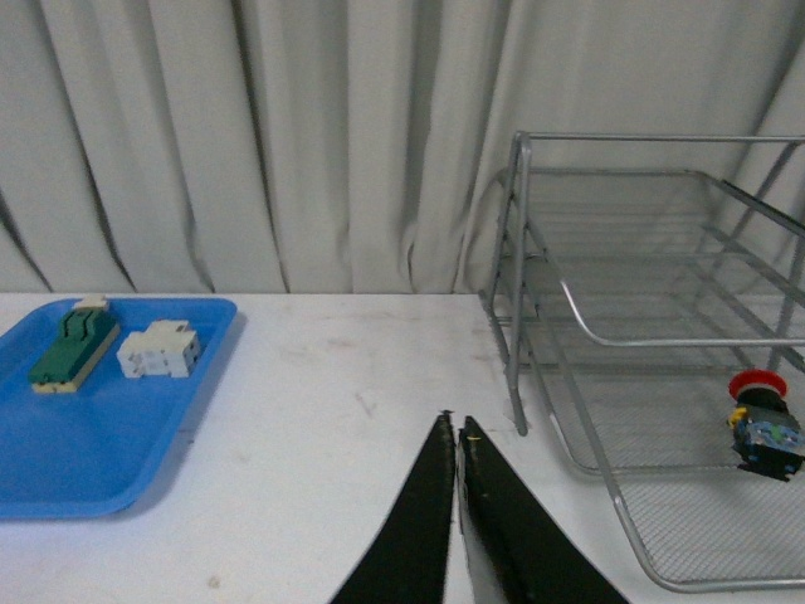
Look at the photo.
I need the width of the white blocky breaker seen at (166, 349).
8.4 centimeters
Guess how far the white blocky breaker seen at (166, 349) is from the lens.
55.5 centimeters
